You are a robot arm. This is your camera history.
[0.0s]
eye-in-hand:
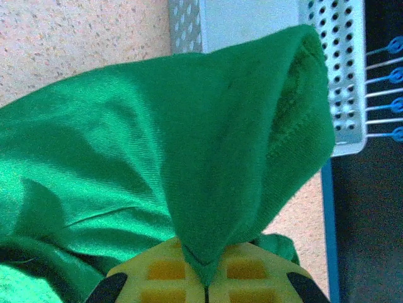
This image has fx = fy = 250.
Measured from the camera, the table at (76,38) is 21 cm away.
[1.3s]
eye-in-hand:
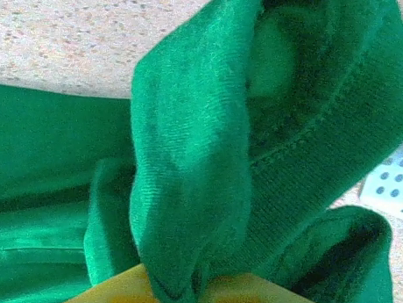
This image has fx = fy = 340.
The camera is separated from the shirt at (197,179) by 7 cm.
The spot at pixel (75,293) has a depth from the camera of 22 cm.
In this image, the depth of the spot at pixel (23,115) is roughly 22 cm.
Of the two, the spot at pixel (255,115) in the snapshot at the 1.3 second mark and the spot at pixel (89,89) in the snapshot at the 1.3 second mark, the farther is the spot at pixel (89,89) in the snapshot at the 1.3 second mark.
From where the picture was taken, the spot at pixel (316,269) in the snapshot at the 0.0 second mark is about 37 cm away.
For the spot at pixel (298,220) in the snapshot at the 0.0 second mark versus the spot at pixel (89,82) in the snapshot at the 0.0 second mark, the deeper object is the spot at pixel (298,220) in the snapshot at the 0.0 second mark.
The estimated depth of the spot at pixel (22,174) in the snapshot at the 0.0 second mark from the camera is 16 cm.
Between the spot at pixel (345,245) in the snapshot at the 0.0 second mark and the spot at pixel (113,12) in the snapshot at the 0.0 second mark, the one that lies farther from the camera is the spot at pixel (345,245) in the snapshot at the 0.0 second mark.
